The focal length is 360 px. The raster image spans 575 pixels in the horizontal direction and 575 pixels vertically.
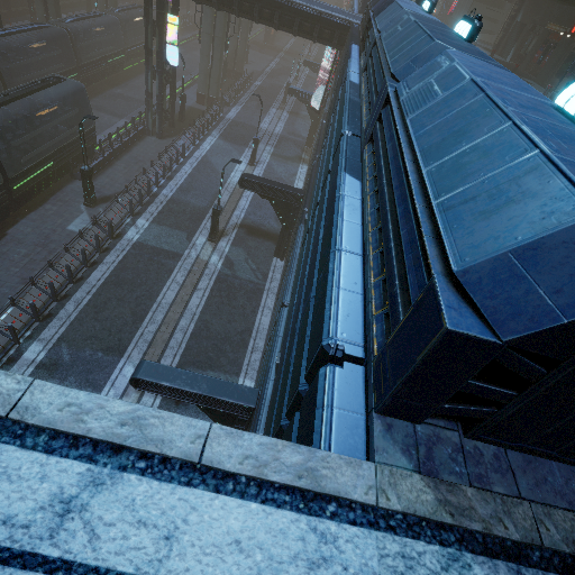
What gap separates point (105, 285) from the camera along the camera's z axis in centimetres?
1813

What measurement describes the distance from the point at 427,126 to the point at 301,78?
55.9m

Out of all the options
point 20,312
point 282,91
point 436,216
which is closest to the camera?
point 436,216

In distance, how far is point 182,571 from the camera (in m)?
2.13

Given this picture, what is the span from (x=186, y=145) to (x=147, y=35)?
7.76 metres

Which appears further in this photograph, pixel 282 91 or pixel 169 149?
pixel 282 91

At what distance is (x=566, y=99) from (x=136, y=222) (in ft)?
71.3

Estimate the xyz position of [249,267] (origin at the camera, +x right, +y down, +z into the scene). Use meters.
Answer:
(-2.20, -1.26, 21.43)

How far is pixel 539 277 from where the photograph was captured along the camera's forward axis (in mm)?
2176

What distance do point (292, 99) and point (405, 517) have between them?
4872 cm

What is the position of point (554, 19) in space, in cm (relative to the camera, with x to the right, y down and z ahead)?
(1746, -1755, 2163)

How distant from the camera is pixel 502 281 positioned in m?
2.30

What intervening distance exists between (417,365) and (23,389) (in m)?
2.69

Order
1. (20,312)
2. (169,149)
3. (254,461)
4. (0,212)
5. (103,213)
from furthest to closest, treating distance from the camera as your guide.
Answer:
(169,149)
(103,213)
(0,212)
(20,312)
(254,461)

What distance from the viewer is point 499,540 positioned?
264 centimetres

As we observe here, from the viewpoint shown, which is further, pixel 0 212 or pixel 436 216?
pixel 0 212

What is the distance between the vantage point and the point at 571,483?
3.05 m

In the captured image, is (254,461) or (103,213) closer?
(254,461)

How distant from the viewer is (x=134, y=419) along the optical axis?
258 centimetres

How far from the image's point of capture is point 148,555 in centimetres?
215

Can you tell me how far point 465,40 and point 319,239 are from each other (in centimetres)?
594

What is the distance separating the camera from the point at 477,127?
3.48 metres

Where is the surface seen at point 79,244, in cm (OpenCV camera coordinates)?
(-1062, -230, 1861)
